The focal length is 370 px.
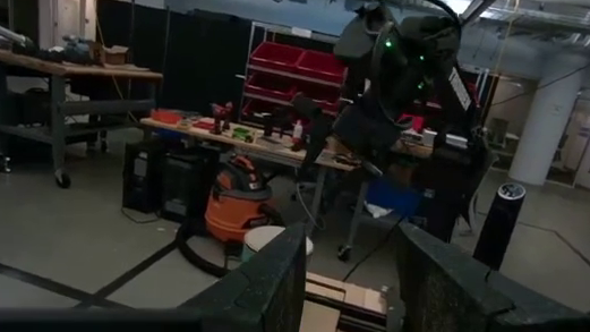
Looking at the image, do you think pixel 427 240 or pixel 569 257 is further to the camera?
pixel 569 257

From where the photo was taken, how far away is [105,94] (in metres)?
3.74

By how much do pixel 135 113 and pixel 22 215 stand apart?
1553mm

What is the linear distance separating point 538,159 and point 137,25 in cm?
541.6

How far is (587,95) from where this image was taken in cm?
474.0

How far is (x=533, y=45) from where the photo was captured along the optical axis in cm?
468.5

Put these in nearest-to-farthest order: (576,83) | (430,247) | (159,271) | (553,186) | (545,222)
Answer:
(430,247)
(159,271)
(545,222)
(576,83)
(553,186)

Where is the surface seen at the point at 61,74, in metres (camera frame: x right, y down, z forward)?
(-1.822, -0.717, 3.036)

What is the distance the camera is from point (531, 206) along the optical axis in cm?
479.0

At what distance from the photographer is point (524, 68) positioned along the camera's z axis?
4.74 metres

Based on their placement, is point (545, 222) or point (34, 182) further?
point (545, 222)

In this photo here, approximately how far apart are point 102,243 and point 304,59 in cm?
283.6

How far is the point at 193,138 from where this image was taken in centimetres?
313.7

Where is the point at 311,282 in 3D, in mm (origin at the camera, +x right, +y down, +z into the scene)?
(40, 267, 830)

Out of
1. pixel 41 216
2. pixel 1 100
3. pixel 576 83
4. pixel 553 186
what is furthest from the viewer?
pixel 553 186

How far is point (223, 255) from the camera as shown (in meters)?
2.58

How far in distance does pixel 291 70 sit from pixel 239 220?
222.5 centimetres

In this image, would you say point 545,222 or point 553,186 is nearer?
point 545,222

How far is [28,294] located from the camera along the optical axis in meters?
1.94

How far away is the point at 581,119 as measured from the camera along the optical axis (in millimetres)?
4810

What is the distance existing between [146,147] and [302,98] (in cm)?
265.9

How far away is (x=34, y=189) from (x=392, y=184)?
285.1cm

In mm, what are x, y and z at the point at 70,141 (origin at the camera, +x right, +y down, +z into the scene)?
(-2060, -227, 3544)
